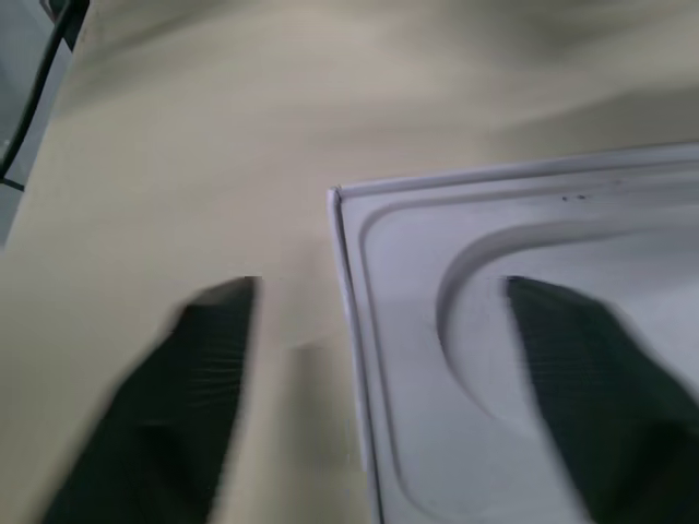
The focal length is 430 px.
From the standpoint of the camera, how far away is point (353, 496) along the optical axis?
0.318 ft

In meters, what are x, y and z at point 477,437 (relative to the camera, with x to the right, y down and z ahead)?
(0.031, 0.041, 0.100)

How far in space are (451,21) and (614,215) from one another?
0.386 feet

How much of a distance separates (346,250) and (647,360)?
0.082 m

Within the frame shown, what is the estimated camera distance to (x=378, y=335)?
0.116 metres

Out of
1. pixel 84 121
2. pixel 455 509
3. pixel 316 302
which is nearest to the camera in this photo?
pixel 455 509

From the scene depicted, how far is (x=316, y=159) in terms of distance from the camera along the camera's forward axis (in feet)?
0.504

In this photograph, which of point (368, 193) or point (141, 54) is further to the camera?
point (141, 54)

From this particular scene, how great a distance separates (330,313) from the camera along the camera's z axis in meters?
0.120

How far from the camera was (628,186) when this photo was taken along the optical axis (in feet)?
0.458

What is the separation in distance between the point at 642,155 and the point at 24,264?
215 millimetres

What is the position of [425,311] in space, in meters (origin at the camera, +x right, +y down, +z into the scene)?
(0.023, 0.014, 0.119)

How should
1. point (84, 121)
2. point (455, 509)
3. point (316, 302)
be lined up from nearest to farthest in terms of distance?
1. point (455, 509)
2. point (316, 302)
3. point (84, 121)

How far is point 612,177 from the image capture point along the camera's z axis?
142 mm

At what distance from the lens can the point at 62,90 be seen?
0.639ft

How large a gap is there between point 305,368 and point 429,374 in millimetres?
32

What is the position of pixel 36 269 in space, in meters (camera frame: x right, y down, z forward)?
(-0.105, 0.003, 0.146)

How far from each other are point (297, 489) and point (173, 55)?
0.634 feet

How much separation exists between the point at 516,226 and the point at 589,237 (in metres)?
0.022

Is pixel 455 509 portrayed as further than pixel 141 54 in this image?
No

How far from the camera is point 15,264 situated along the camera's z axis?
0.147m

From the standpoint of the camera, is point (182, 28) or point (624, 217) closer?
point (624, 217)

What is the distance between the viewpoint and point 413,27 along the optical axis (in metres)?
0.193
